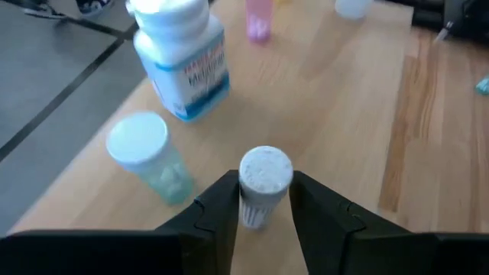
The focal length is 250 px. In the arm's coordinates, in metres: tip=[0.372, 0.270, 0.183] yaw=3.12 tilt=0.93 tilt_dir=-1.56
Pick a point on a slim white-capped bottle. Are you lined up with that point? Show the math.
Slim white-capped bottle: pixel (266, 169)
Going straight down, the gripper lands at: (268, 182)
Error right in the image ≈ -0.002 m
Error up in the image ≈ -0.004 m
Image right, in the arm's axes = (cos(yaw), sin(yaw)) = (cos(3.12), sin(3.12)) = (-1.000, 0.022)
Image up, in the arm's axes = (-sin(yaw), cos(yaw)) = (-0.022, -1.000)
Move = error right * image right + error up * image up = -0.002 * (-1.000, 0.022) + (-0.004) * (-0.022, -1.000) = (0.002, 0.004) m
New position = tip + move = (0.372, 0.270) + (0.002, 0.004) = (0.374, 0.274) m
Length of the move = sqrt(0.002^2 + 0.004^2) = 0.004 m
Lined up (within 0.02 m)? 0.004 < 0.02, so yes
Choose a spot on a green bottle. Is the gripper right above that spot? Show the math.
Green bottle: pixel (145, 153)
Going straight down, the gripper lands at: (268, 182)
Error right in the image ≈ -0.052 m
Error up in the image ≈ 0.008 m
Image right, in the arm's axes = (cos(yaw), sin(yaw)) = (cos(3.12), sin(3.12)) = (-1.000, 0.022)
Image up, in the arm's axes = (-sin(yaw), cos(yaw)) = (-0.022, -1.000)
Move = error right * image right + error up * image up = -0.052 * (-1.000, 0.022) + 0.008 * (-0.022, -1.000) = (0.052, -0.009) m
New position = tip + move = (0.372, 0.270) + (0.052, -0.009) = (0.424, 0.261) m
Length of the move = sqrt(0.052^2 + (-0.009)^2) = 0.053 m
Lined up (within 0.02 m)? 0.053 >= 0.02, so no
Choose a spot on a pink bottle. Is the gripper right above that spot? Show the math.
Pink bottle: pixel (258, 18)
Going straight down, the gripper lands at: (268, 182)
Error right in the image ≈ 0.000 m
Error up in the image ≈ 0.164 m
Image right, in the arm's axes = (cos(yaw), sin(yaw)) = (cos(3.12), sin(3.12)) = (-1.000, 0.022)
Image up, in the arm's axes = (-sin(yaw), cos(yaw)) = (-0.022, -1.000)
Move = error right * image right + error up * image up = 0.000 * (-1.000, 0.022) + 0.164 * (-0.022, -1.000) = (-0.004, -0.164) m
New position = tip + move = (0.372, 0.270) + (-0.004, -0.164) = (0.368, 0.106) m
Length of the move = sqrt((-0.004)^2 + (-0.164)^2) = 0.164 m
Lined up (within 0.02 m)? 0.164 >= 0.02, so no
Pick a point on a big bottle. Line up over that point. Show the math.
Big bottle: pixel (183, 62)
Going straight down, the gripper lands at: (268, 182)
Error right in the image ≈ -0.046 m
Error up in the image ≈ 0.070 m
Image right, in the arm's axes = (cos(yaw), sin(yaw)) = (cos(3.12), sin(3.12)) = (-1.000, 0.022)
Image up, in the arm's axes = (-sin(yaw), cos(yaw)) = (-0.022, -1.000)
Move = error right * image right + error up * image up = -0.046 * (-1.000, 0.022) + 0.070 * (-0.022, -1.000) = (0.044, -0.071) m
New position = tip + move = (0.372, 0.270) + (0.044, -0.071) = (0.416, 0.199) m
Length of the move = sqrt(0.044^2 + (-0.071)^2) = 0.084 m
Lined up already (within 0.02 m)? 0.084 >= 0.02, so no
